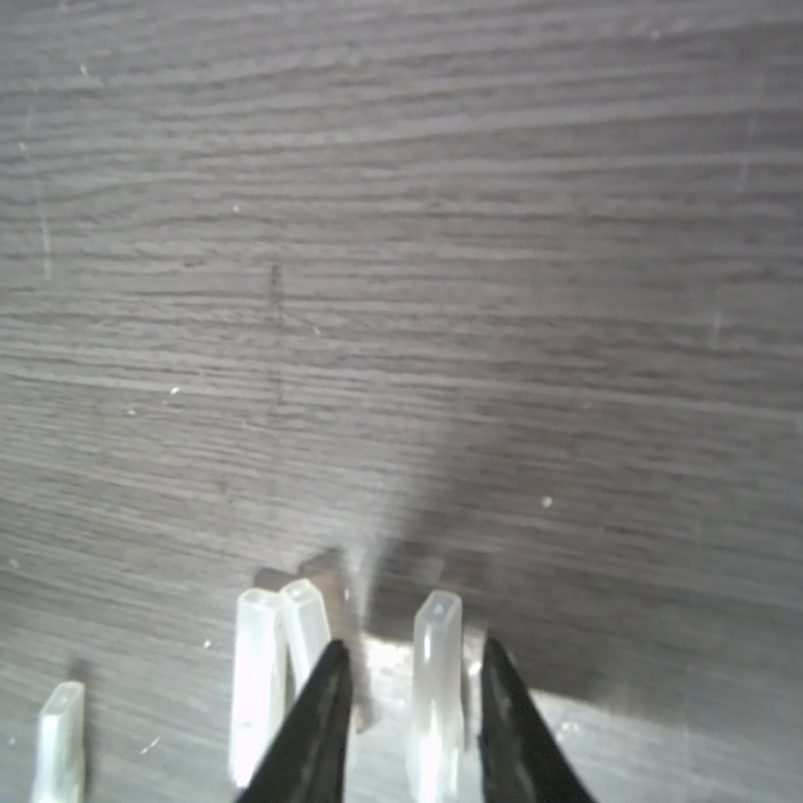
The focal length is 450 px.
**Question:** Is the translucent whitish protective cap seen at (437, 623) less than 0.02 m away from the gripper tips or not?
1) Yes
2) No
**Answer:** 1) Yes

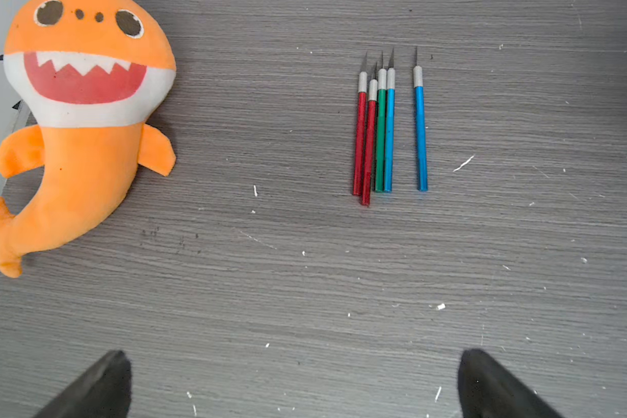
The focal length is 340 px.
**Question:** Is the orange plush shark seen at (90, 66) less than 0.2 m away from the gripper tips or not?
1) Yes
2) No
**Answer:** 2) No

